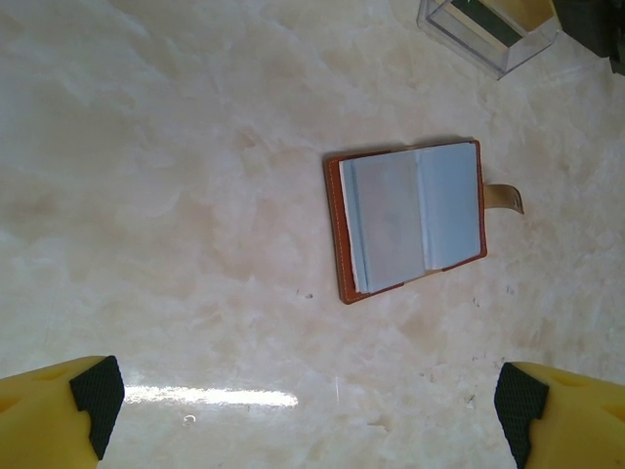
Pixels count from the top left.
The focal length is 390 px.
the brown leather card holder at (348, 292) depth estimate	270 mm.
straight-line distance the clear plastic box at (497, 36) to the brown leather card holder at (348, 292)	252 mm.
